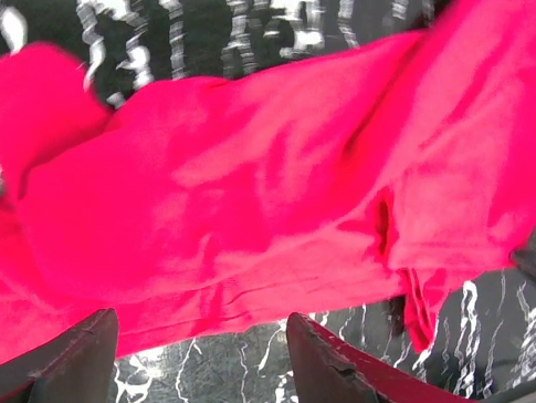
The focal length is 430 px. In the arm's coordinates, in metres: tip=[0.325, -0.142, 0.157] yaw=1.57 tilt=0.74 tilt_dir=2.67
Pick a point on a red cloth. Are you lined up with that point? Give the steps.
Red cloth: at (384, 169)
Where the gripper would land if lowered vertically: (131, 260)
Offset right in the picture ≈ 0.166 m
Offset up in the picture ≈ 0.052 m
Picture right, in the arm's axes = (cos(yaw), sin(yaw)) = (cos(1.57), sin(1.57)) = (0.001, 1.000)
Picture up, in the arm's axes = (-sin(yaw), cos(yaw)) = (-1.000, 0.001)
Move = offset right · picture right + offset up · picture up = 0.166 · (0.001, 1.000) + 0.052 · (-1.000, 0.001) = (-0.052, 0.166) m
New position = tip + move = (0.325, -0.142) + (-0.052, 0.166) = (0.273, 0.024) m
Length of the move = √((-0.052)² + 0.166²) = 0.174 m
Lined up (within 0.02 m)? 0.174 ≥ 0.02, so no
